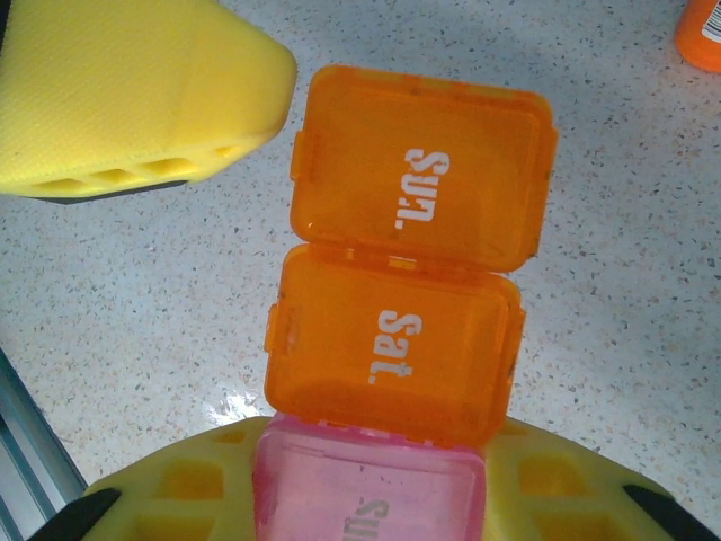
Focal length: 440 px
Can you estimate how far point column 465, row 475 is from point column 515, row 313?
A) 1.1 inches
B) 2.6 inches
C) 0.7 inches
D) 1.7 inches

A) 1.1 inches

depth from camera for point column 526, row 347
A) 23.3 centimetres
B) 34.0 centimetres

A) 23.3 centimetres

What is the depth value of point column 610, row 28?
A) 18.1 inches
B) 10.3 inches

B) 10.3 inches

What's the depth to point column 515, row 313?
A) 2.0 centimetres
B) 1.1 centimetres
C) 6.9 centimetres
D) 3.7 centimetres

C) 6.9 centimetres

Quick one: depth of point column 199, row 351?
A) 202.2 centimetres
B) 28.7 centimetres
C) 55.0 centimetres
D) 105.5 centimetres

B) 28.7 centimetres

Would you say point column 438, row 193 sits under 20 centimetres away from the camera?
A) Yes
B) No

A) Yes

